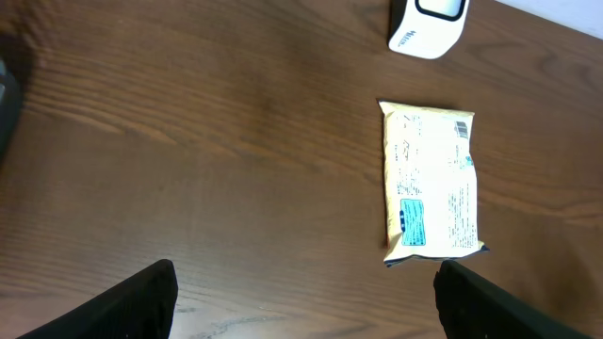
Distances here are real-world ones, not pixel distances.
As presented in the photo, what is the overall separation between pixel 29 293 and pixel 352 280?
35.8 cm

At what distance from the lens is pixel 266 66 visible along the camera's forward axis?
0.404m

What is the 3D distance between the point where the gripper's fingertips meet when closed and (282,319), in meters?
0.314

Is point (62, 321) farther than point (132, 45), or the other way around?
point (132, 45)

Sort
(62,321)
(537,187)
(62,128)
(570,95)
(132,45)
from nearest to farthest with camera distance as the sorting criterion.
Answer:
(62,321), (62,128), (132,45), (537,187), (570,95)

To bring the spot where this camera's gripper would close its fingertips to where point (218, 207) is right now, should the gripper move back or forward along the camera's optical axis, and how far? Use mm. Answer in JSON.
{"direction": "forward", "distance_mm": 273}

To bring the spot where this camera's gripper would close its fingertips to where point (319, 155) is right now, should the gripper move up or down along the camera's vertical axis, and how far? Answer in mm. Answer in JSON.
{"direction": "up", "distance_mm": 52}

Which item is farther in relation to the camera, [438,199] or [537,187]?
[537,187]

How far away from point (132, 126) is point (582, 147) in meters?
0.698

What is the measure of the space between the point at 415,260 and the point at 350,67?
0.932ft

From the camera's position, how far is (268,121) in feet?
1.296

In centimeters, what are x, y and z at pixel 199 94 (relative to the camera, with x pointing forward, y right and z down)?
(37.9, -13.0, -9.4)

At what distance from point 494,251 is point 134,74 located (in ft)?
1.792

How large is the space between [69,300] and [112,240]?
0.239ft

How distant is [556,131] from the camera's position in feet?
1.668

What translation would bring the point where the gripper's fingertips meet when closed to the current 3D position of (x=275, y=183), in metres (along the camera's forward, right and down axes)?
(0.292, -0.035, -0.017)

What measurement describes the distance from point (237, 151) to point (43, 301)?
258mm

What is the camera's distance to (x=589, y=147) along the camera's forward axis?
52.2cm

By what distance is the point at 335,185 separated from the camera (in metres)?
0.405

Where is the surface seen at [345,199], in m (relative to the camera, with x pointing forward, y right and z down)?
(0.406, 0.055, 0.039)

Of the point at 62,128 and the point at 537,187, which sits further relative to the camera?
the point at 537,187

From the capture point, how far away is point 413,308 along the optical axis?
1.345 feet

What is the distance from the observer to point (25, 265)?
318 millimetres

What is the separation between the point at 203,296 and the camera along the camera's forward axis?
35.4 centimetres

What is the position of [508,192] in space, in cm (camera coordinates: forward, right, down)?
(46.9, 31.6, 3.5)

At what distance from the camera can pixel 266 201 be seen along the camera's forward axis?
1.253 ft

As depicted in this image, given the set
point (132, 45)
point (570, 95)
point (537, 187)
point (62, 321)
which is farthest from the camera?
point (570, 95)
